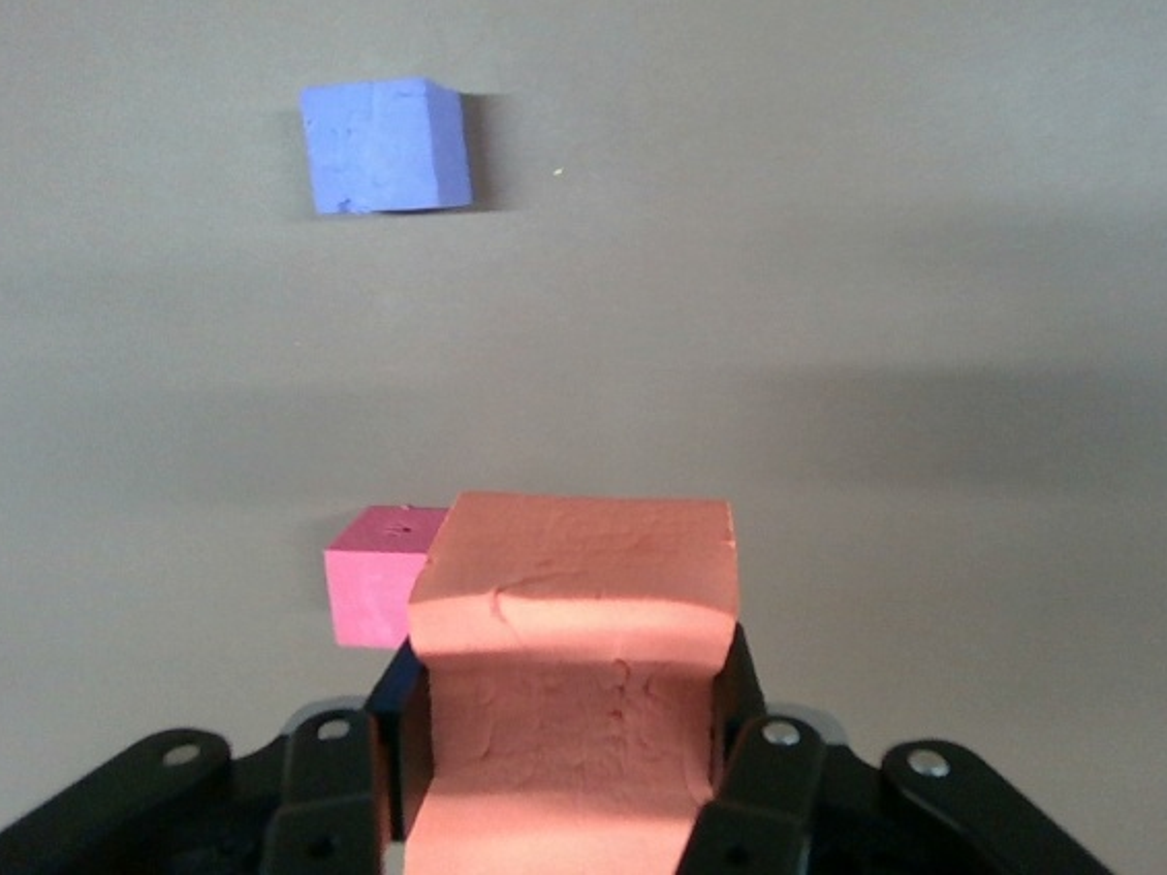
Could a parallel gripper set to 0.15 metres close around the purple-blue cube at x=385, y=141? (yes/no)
yes
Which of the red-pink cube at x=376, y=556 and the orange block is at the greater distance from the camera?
The red-pink cube, by depth.
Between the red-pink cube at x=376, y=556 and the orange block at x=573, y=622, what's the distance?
Around 0.320 metres.
